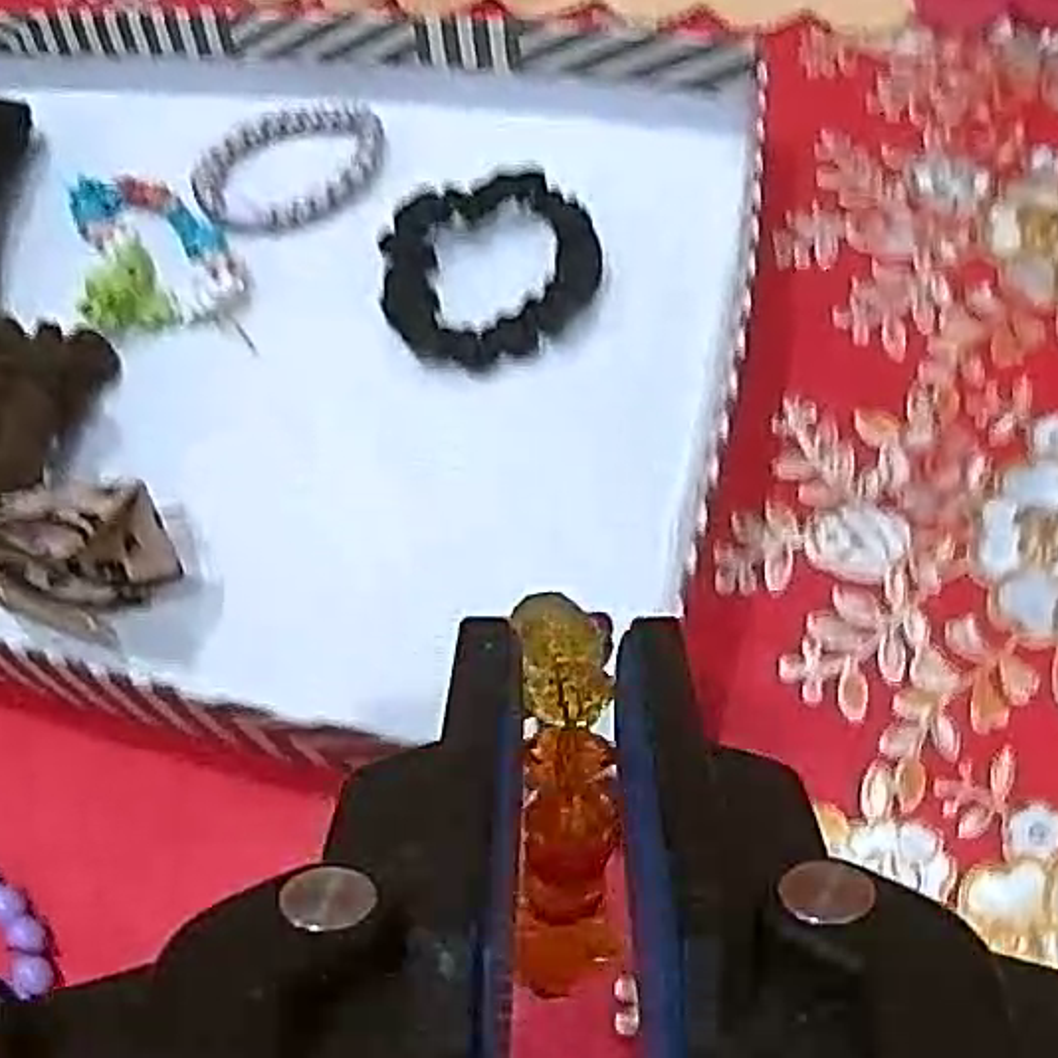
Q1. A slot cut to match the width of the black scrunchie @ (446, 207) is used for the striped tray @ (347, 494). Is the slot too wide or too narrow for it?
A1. too narrow

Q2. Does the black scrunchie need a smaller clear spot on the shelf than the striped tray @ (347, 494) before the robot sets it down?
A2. yes

